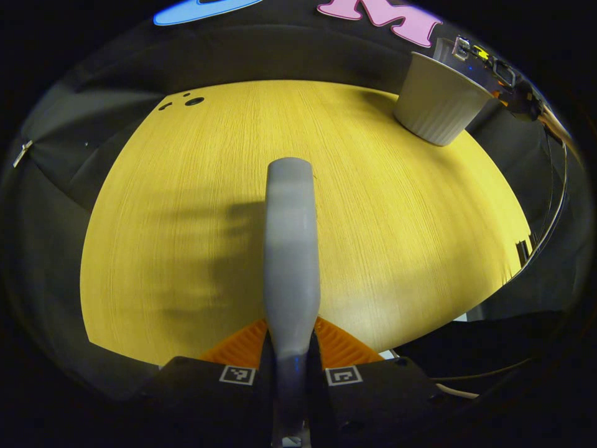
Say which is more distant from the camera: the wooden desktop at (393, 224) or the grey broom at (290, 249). The wooden desktop
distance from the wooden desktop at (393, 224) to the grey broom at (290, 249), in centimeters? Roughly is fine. 21 cm
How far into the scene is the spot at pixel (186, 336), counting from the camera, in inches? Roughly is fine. 6 in
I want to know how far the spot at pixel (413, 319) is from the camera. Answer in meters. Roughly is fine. 0.20 m
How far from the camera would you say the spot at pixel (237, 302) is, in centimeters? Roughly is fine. 19 cm
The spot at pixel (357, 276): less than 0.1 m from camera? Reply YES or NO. NO
